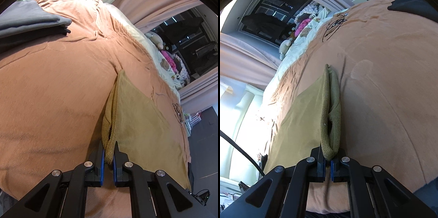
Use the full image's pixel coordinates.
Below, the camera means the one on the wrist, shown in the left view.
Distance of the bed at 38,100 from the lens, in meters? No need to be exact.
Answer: 0.13 m.
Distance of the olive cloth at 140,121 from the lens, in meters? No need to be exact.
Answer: 0.29 m.
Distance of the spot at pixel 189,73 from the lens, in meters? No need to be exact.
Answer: 1.96 m.
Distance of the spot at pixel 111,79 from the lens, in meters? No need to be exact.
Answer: 0.31 m.
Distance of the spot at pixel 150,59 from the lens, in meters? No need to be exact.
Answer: 0.87 m.
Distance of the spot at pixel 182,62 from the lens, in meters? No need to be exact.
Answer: 1.48 m.
